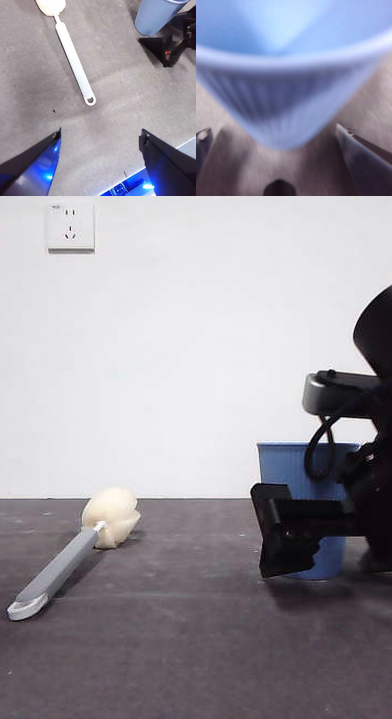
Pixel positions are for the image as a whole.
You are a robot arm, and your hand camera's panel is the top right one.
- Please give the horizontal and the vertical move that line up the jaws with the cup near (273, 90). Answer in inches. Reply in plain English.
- That's 0.1 inches left and 2.1 inches up.
